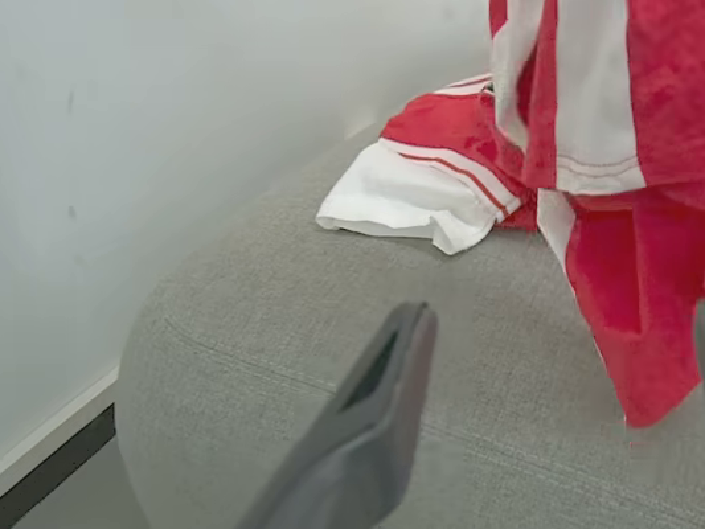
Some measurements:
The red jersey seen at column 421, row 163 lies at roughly forty-seven centimetres from the camera.
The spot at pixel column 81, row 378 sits seventy-four centimetres from the camera.
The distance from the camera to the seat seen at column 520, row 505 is thirty-three centimetres.
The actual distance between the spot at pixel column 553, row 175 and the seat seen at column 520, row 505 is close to eighteen centimetres.
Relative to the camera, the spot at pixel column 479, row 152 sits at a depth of forty-five centimetres.
